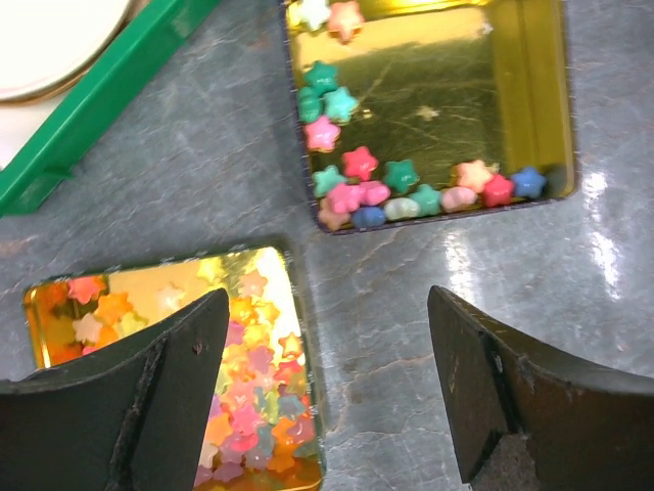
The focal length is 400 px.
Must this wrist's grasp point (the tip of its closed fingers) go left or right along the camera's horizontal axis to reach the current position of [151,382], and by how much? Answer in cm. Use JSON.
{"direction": "left", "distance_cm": 3.7}

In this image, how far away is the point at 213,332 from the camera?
0.126 meters

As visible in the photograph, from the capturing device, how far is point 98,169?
0.295m

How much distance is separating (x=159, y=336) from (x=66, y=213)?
261 mm

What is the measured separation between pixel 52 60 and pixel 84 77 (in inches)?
1.42

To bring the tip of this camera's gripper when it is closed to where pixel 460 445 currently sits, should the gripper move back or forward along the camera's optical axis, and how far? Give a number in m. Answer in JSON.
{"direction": "back", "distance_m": 0.035}

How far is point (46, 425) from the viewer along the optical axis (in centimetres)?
5.4

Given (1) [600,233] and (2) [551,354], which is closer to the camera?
(2) [551,354]

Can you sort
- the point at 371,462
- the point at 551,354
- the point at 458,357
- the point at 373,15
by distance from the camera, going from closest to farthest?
the point at 551,354, the point at 458,357, the point at 373,15, the point at 371,462

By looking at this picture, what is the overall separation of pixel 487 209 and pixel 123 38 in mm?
246

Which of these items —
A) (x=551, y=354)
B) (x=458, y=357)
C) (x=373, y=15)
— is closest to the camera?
(x=551, y=354)

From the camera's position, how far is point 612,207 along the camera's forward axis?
306 mm

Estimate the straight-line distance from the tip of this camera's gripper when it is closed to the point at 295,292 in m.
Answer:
0.131

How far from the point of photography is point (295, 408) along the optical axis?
0.295 metres

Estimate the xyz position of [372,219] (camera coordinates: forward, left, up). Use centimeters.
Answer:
(27.6, -2.7, 1.9)

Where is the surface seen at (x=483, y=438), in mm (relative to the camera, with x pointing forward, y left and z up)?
(96, -37, -46)

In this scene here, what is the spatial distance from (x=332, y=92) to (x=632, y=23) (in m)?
0.231

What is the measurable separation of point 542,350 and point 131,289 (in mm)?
285

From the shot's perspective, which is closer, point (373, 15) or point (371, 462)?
point (373, 15)

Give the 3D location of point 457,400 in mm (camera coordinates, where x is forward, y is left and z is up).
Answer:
(116, -36, -45)

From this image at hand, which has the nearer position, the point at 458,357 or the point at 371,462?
the point at 458,357

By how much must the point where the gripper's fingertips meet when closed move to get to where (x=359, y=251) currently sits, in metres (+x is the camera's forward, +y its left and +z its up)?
(0.155, -0.022, 0.016)

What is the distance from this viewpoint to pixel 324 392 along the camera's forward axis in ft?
1.025

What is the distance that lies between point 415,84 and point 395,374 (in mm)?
219

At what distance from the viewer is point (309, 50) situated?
0.289 metres

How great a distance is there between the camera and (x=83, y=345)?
0.968 ft

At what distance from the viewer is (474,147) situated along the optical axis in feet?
0.964
